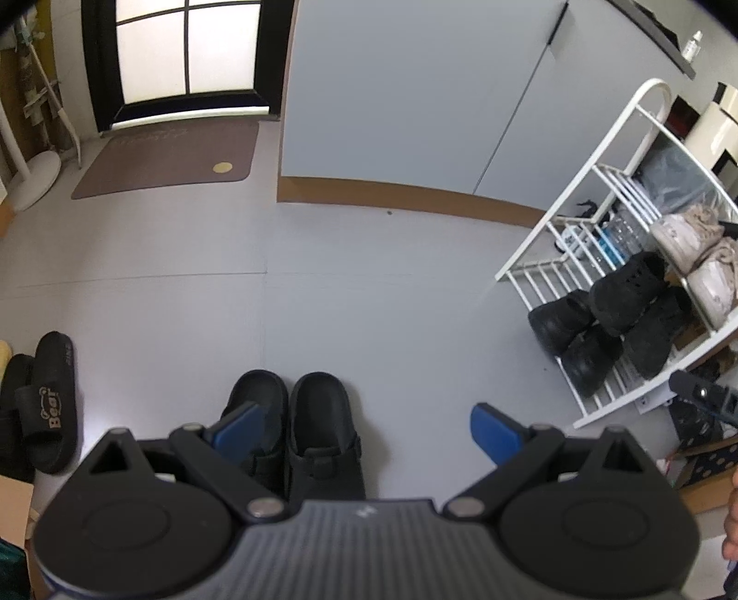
Looking at pixel (237, 375) and the pale grey floor at (369, 300), the camera sits closer to pixel (237, 375).
Of pixel (502, 563) and pixel (262, 219), the one with the larger depth is pixel (262, 219).
Looking through the camera, pixel (148, 414) is about 0.485 metres away.
For pixel (202, 137) versus pixel (415, 373), the deeper object is pixel (202, 137).
Measured from the camera, pixel (277, 367) is 0.583 metres away.
